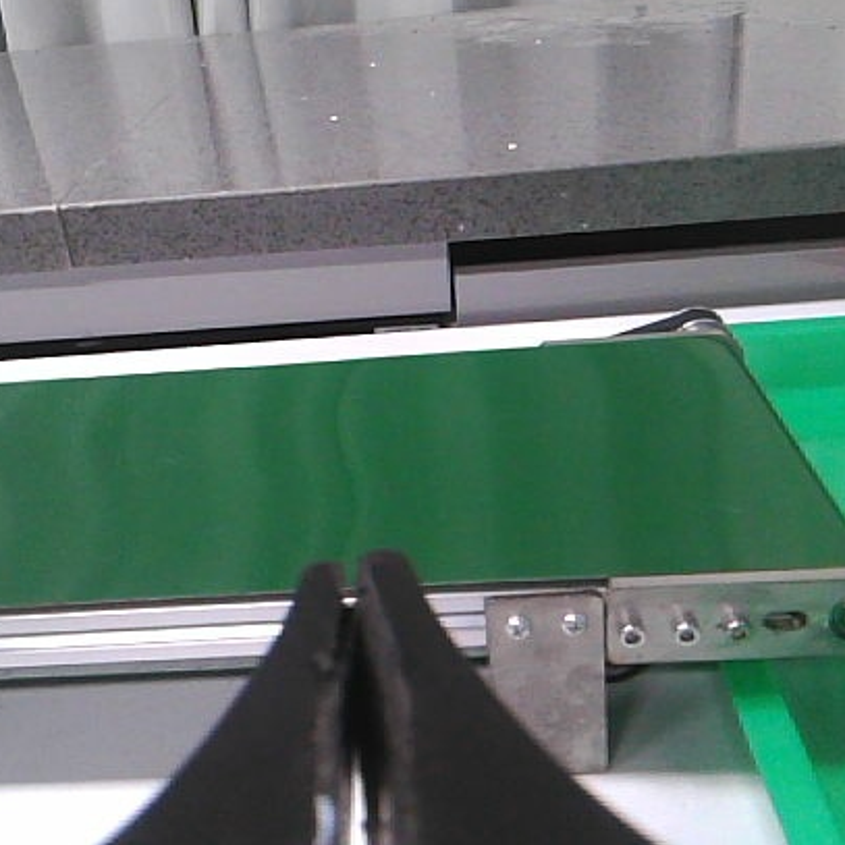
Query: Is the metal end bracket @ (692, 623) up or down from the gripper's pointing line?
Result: down
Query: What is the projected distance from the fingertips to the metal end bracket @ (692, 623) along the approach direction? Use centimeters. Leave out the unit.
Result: 14.7
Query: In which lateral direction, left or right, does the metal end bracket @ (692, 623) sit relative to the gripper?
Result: right
